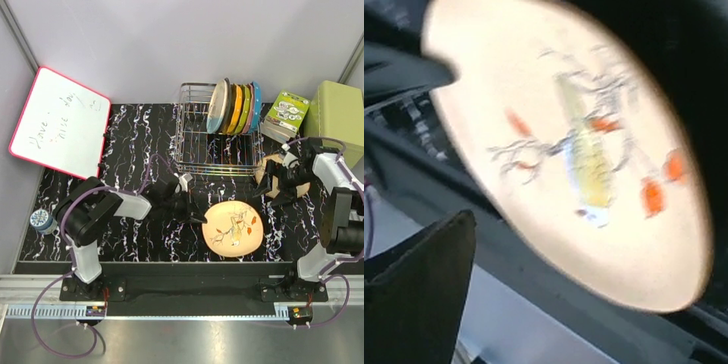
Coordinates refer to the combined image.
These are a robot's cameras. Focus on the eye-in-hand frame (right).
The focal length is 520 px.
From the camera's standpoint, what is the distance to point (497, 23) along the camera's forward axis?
9.86 inches

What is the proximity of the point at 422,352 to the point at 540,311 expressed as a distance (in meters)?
0.44

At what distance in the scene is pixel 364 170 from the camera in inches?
25.62

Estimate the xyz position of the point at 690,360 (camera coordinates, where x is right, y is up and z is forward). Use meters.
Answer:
(0.100, -0.124, 0.355)

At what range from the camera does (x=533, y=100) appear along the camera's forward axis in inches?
10.85

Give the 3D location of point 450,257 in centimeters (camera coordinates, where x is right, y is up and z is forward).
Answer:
(-2.3, -1.8, 13.2)

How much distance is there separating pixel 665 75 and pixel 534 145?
10.3 centimetres

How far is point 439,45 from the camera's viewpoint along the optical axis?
295 mm

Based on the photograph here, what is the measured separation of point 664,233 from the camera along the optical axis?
243mm

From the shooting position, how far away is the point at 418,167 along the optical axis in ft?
1.73

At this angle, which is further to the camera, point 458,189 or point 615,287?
point 458,189

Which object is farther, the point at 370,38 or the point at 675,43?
the point at 370,38

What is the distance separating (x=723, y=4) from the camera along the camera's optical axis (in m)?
0.18

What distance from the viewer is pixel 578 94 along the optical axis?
0.24 metres

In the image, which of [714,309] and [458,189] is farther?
[458,189]

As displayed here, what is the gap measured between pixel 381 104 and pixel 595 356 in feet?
1.07

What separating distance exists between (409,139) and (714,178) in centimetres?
33.2
